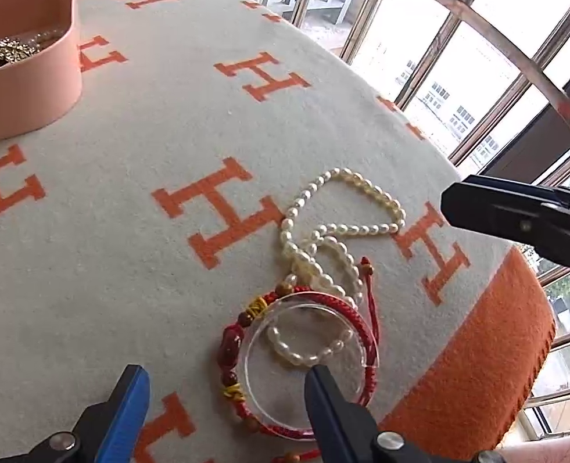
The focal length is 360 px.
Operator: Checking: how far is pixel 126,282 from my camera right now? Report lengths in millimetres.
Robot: 131
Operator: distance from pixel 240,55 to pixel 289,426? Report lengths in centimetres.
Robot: 22.7
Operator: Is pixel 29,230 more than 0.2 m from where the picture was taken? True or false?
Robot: False.
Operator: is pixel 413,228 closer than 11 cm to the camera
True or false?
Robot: False.
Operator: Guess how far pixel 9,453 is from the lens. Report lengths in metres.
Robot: 0.082
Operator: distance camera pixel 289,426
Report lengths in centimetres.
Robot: 12.1
